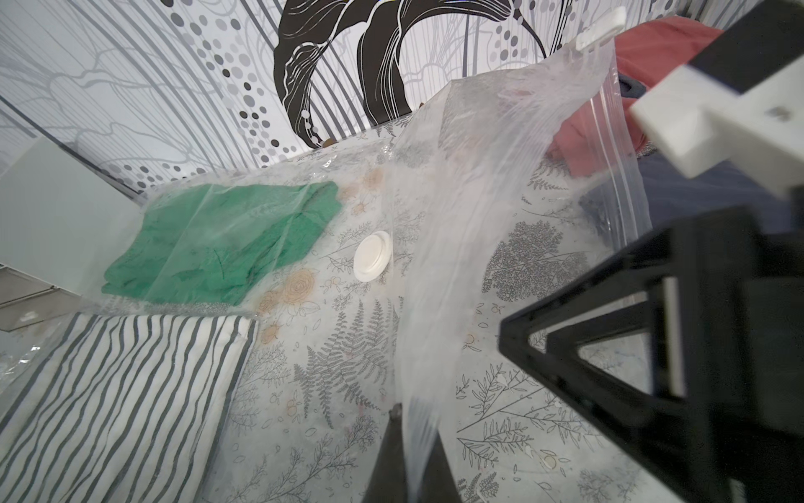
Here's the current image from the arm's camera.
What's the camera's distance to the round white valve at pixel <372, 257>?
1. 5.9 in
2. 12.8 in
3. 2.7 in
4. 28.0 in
2.
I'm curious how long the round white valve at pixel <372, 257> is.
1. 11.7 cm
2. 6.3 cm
2.
